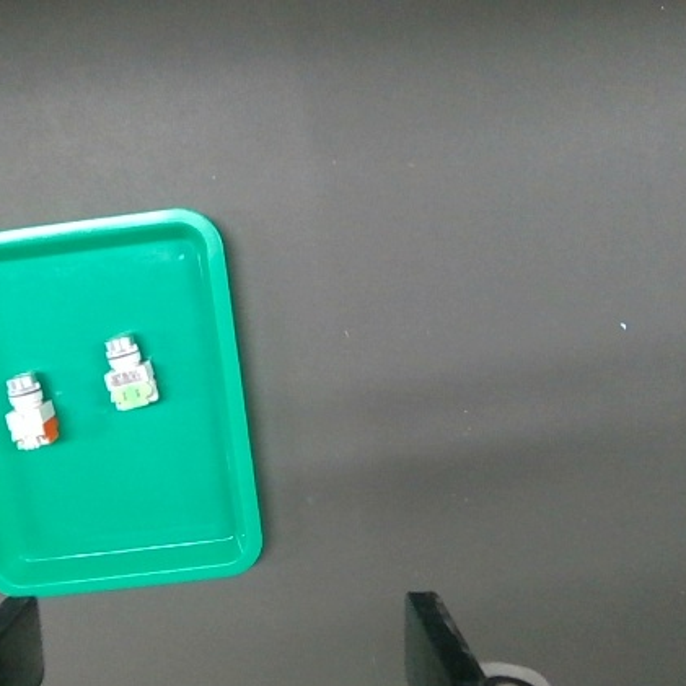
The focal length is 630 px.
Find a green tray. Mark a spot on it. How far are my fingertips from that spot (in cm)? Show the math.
Where the fingertips would meet: at (225, 636), depth ≈ 16.4 cm
Green tray: at (139, 497), depth ≈ 59.9 cm
Forward = object depth - fingertip depth = 59.9 - 16.4 = 43.5 cm
Right of the fingertips ≈ -10.9 cm
Down from the fingertips ≈ 3.2 cm
Total distance = √(forward² + right² + down²) = √(43.5² + (-10.9)² + 3.2²) = 45.0 cm
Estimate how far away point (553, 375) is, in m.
0.57
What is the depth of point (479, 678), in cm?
11.5
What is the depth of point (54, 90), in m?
0.52
